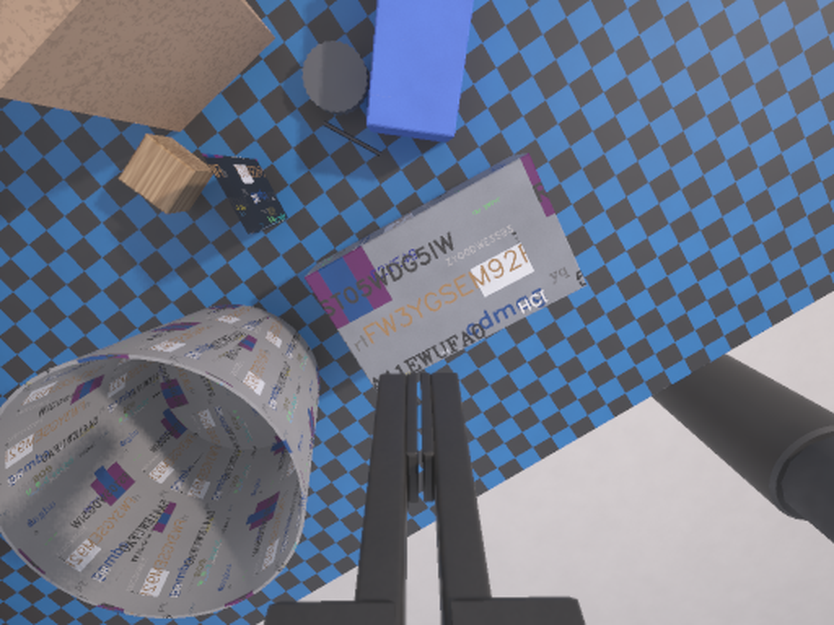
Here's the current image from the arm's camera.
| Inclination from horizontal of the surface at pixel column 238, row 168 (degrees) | 90 deg |
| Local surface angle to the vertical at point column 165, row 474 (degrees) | 7 deg |
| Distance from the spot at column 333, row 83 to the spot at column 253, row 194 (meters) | 0.08 m |
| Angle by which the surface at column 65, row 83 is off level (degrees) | 90 deg |
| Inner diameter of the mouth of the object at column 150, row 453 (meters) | 0.14 m |
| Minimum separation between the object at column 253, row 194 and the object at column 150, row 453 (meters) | 0.05 m |
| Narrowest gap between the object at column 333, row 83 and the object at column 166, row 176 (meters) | 0.08 m |
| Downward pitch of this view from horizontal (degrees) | 73 deg |
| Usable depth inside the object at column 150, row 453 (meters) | 0.13 m |
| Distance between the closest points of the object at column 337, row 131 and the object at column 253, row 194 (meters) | 0.05 m |
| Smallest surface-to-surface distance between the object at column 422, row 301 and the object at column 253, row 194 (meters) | 0.04 m |
